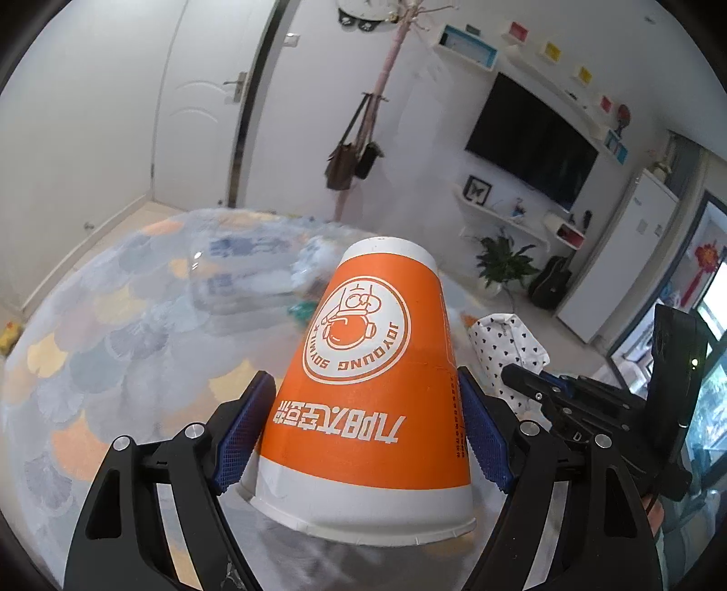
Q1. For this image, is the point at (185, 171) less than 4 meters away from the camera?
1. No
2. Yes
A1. 2

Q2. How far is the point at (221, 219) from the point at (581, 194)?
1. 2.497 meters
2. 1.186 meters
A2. 1

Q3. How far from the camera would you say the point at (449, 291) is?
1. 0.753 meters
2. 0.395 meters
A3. 2

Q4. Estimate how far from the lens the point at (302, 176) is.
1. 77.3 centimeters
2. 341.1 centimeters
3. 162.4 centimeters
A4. 3

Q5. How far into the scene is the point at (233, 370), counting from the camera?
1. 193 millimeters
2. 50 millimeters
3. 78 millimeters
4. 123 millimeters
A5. 1

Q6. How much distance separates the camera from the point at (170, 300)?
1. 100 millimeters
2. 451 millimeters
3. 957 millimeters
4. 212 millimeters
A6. 4

